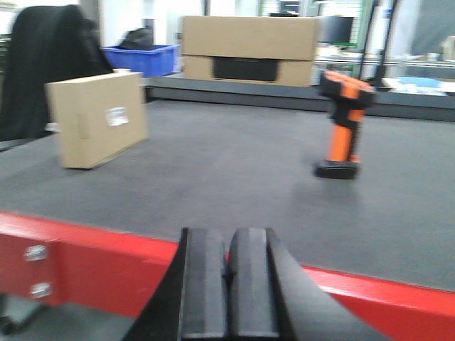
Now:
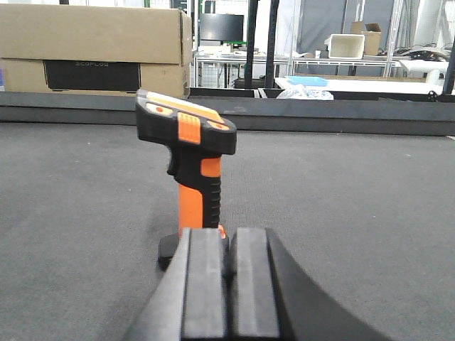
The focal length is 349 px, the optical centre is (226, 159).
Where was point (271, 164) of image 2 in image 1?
[382, 141]
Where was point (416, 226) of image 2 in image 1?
out of view
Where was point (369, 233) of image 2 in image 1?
out of view
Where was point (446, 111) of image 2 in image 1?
out of view
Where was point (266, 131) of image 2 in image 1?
[378, 118]
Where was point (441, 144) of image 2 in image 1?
out of view
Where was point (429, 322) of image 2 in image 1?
out of view
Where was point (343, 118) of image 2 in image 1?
out of view
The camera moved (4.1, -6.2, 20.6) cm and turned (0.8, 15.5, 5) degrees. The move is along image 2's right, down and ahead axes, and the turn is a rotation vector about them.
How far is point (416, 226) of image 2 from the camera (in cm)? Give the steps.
In image 1: out of view, so can't triangulate
Depth by eye: about 47.1 cm
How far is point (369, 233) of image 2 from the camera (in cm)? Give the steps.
In image 1: out of view, so can't triangulate
Depth by eye: about 45.3 cm
